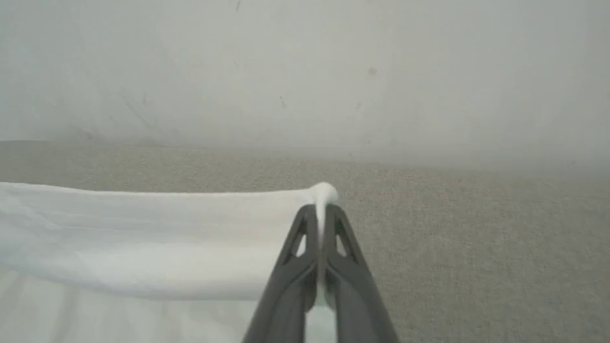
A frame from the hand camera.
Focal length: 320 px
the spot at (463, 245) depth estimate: 24.2 cm
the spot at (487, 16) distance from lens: 35.9 cm
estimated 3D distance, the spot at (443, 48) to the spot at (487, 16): 5.5 cm
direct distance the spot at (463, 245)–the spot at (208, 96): 42.3 cm
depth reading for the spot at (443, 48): 39.0 cm
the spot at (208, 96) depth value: 51.6 cm
